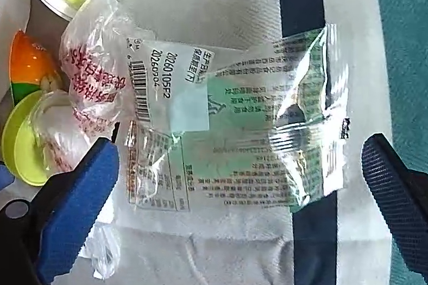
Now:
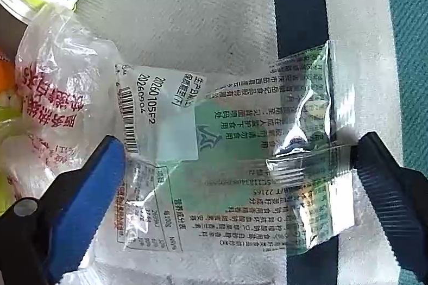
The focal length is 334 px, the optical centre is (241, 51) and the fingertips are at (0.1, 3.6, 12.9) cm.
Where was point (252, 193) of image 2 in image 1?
[255, 159]
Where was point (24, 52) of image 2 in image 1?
[71, 38]
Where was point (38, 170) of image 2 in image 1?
[79, 137]
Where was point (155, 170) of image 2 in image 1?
[168, 139]
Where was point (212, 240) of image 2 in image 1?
[216, 201]
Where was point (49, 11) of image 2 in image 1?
[93, 5]
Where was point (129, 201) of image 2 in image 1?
[141, 165]
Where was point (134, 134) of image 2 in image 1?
[147, 105]
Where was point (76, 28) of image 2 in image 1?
[122, 18]
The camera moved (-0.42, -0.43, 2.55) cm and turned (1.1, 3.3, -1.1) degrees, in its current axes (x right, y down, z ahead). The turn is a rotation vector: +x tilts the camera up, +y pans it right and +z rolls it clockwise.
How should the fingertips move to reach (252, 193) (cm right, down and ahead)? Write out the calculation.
Same point in image 1: (255, 159)
Lens distortion: too large to triangulate
Estimated depth ≈ 10.7 cm
Right of the camera ≈ 0.4 cm
Down from the camera ≈ 4.8 cm
Offset = (right, down, depth) - fingertips = (0.4, 4.8, 10.7) - (0.1, 3.6, 12.9) = (0.3, 1.2, -2.2) cm
Between the fingers? yes
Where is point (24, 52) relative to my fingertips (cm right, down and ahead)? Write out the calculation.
Same point in image 1: (71, 38)
Lens distortion: too large to triangulate
Estimated depth ≈ 11.6 cm
Right of the camera ≈ -8.8 cm
Down from the camera ≈ 0.0 cm
Offset = (right, down, depth) - fingertips = (-8.8, 0.0, 11.6) - (0.1, 3.6, 12.9) = (-8.9, -3.6, -1.3) cm
Between the fingers? no
